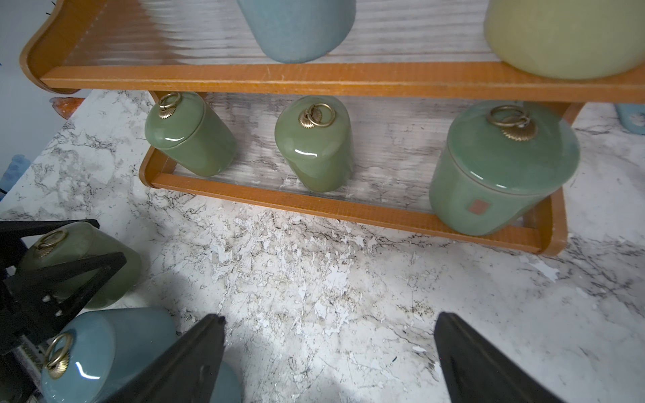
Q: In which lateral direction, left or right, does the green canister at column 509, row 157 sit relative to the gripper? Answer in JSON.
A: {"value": "right"}
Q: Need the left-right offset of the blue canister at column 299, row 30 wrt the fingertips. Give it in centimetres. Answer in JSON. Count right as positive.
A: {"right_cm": -1.6}
